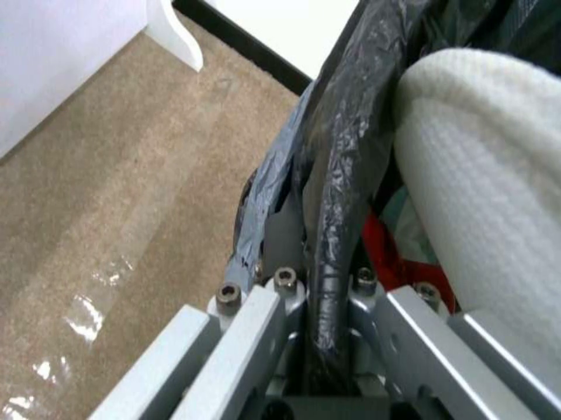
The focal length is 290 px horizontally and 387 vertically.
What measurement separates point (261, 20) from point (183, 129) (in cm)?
28.2

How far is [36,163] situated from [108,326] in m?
0.243

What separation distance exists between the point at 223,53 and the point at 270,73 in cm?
12.3

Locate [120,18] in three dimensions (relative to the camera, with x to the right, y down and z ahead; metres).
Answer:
(-0.317, -0.282, 0.561)

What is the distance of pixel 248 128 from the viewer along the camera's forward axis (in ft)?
2.152

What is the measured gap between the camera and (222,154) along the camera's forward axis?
602 millimetres

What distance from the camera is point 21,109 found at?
1.418 ft

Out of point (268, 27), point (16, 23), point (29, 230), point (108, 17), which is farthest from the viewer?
point (268, 27)

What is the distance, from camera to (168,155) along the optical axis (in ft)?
1.828

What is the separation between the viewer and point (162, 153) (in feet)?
1.817

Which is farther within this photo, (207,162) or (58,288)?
(207,162)

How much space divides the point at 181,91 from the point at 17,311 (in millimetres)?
410

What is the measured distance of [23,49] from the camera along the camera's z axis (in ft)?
1.326

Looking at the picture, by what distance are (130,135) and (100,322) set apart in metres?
0.266

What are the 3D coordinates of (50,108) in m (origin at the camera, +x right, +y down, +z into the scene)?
(-0.391, -0.126, 0.480)

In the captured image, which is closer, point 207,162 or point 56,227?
point 56,227

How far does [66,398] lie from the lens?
0.371 meters

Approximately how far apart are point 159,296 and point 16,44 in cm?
33.2

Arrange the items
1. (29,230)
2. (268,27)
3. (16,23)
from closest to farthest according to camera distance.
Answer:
(16,23)
(29,230)
(268,27)

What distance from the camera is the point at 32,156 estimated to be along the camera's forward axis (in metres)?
0.466

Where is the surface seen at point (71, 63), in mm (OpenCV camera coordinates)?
(-362, -187, 489)

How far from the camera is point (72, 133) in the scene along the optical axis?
1.660ft

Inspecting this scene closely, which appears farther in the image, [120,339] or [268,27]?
[268,27]
